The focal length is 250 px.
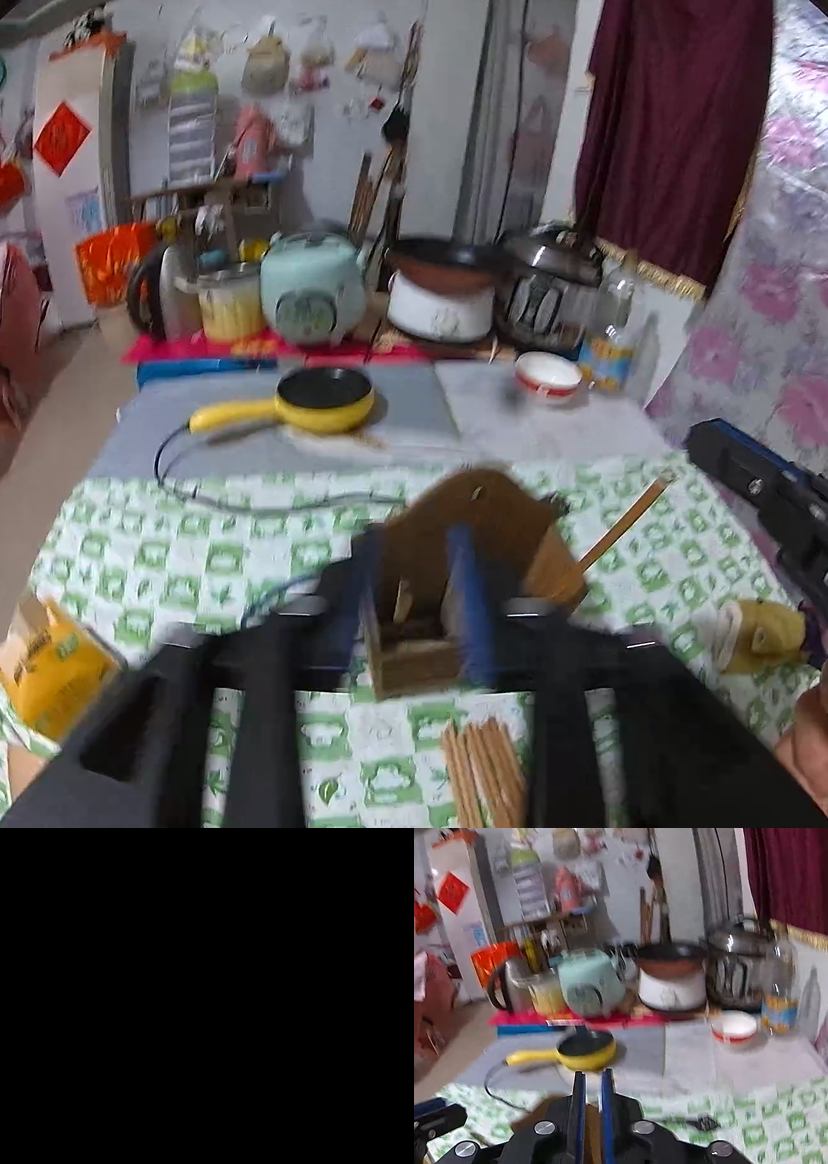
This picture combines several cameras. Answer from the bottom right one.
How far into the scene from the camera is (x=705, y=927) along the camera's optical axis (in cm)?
209.7

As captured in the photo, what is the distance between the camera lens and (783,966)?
56.5cm

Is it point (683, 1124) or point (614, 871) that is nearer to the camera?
point (683, 1124)

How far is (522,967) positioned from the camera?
96.0 centimetres

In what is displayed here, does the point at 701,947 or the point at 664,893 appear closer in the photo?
the point at 701,947

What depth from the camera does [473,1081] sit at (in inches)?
22.79

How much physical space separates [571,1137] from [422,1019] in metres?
2.00

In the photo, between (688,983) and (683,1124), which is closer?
(683,1124)

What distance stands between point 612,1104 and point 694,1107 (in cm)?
38.8

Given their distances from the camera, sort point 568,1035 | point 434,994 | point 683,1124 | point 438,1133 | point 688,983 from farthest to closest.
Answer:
point 434,994 > point 688,983 > point 568,1035 > point 683,1124 > point 438,1133

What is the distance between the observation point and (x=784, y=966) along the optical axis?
56.5 centimetres

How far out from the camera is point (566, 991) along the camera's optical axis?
2.695ft

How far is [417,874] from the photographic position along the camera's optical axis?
77.42 inches

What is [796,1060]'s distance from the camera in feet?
1.59

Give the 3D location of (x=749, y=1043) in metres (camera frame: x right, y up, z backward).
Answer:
(0.342, -0.116, -0.596)

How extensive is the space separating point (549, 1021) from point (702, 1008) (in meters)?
0.53

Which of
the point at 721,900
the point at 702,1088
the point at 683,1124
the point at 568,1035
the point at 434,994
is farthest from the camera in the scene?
the point at 721,900

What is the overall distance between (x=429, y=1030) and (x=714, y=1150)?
2.12 meters

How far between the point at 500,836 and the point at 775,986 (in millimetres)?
2592

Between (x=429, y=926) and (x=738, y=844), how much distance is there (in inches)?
118.43

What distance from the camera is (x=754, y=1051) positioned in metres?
0.56

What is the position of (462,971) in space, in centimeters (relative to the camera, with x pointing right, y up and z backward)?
(-167.2, 29.0, -230.9)

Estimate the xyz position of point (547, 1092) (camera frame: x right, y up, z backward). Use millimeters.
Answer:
(-161, -215, -522)
